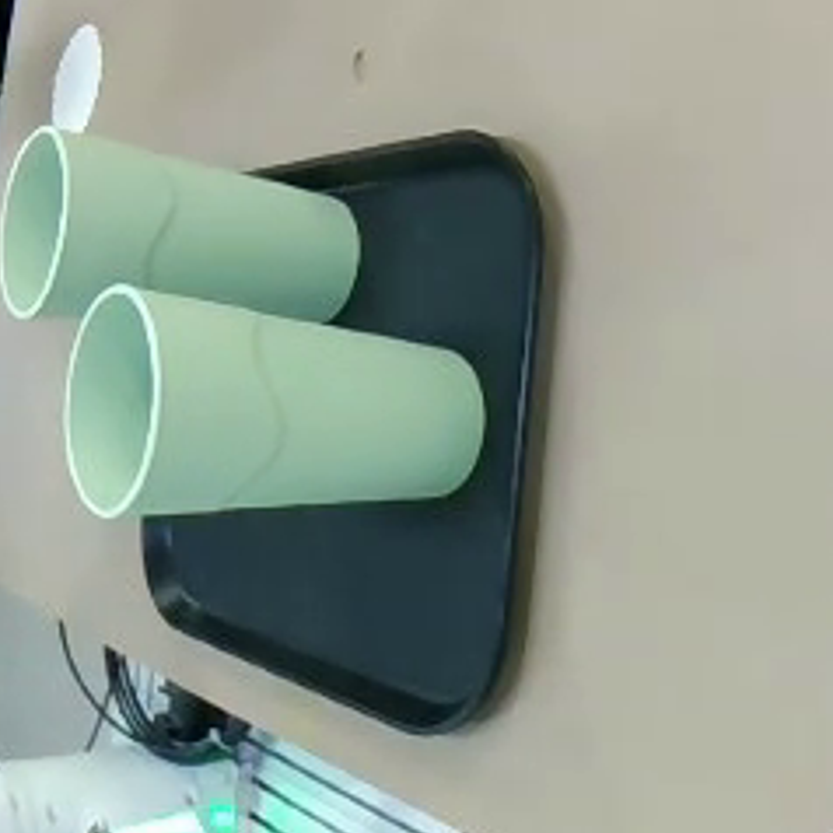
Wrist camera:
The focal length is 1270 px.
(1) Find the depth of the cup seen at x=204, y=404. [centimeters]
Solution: 44.2 cm
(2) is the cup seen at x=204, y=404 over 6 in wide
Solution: no
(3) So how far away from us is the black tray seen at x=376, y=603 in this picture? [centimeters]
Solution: 59.9 cm
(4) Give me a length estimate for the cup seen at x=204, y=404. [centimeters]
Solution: 17.3 cm
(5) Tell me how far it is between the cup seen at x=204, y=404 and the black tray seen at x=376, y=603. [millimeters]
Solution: 184 mm
